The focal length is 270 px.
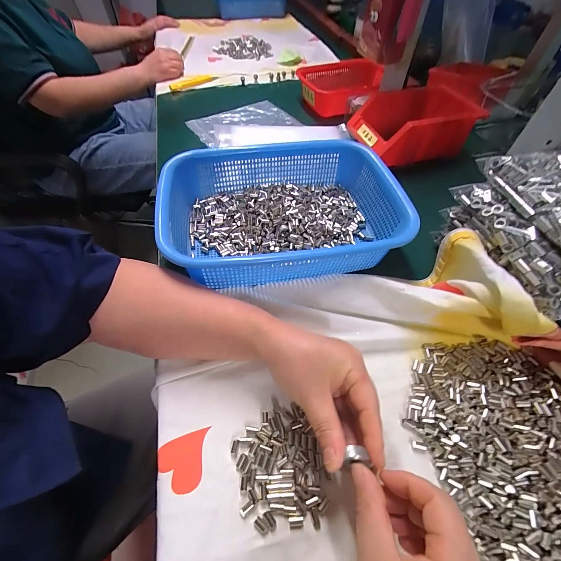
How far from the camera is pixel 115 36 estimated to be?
1.00 meters

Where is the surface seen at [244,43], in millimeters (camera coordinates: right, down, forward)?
(-114, -738, 849)

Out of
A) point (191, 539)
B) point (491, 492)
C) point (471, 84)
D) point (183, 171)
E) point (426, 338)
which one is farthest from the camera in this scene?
point (471, 84)

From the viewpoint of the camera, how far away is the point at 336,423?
20.1 centimetres

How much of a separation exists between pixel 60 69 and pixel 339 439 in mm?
933

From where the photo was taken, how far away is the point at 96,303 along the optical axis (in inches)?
9.65

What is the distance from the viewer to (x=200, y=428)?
246 mm

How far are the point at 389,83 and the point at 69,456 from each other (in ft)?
2.17

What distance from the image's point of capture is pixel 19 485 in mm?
175

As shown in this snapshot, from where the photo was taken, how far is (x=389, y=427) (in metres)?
0.25

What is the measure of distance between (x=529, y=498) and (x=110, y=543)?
494mm

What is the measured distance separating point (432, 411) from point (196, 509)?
8.58 inches

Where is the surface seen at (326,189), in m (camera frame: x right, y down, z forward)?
(0.071, -0.141, 0.424)

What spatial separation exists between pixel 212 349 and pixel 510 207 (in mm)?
327

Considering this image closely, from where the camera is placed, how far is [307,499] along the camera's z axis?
0.22m

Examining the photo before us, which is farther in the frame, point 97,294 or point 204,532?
point 97,294

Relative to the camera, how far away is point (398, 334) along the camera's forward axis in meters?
0.29

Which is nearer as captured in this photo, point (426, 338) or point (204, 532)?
point (204, 532)

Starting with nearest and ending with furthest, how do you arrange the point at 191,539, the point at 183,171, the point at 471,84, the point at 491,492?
the point at 191,539, the point at 491,492, the point at 183,171, the point at 471,84

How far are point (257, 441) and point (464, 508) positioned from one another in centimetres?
17.2

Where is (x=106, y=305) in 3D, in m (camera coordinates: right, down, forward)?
(-0.157, 0.023, 0.245)

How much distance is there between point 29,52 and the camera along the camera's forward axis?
606mm

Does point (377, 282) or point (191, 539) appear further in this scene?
point (377, 282)
